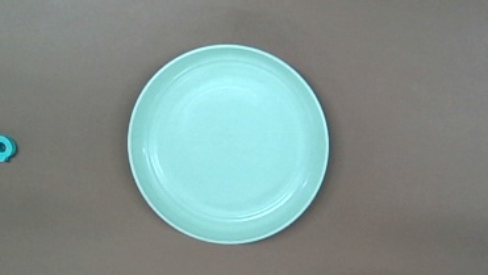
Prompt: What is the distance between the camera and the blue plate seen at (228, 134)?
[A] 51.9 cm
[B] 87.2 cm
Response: A

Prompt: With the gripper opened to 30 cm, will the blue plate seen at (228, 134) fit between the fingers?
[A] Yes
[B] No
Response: A

